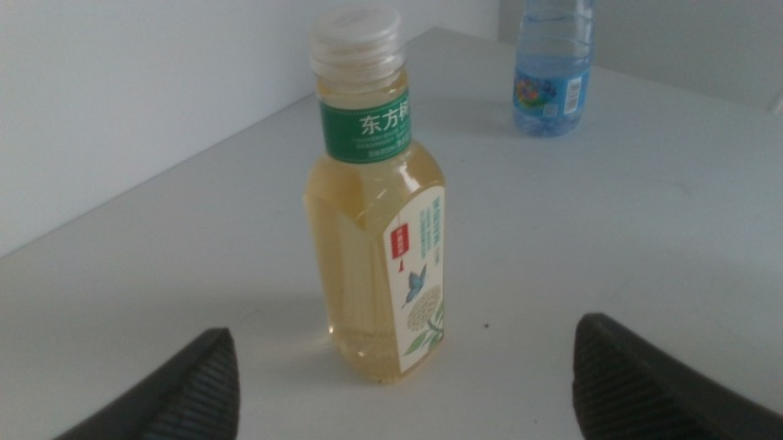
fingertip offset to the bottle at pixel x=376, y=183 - left by 11 mm, up by 1 mm, forward by 128 mm
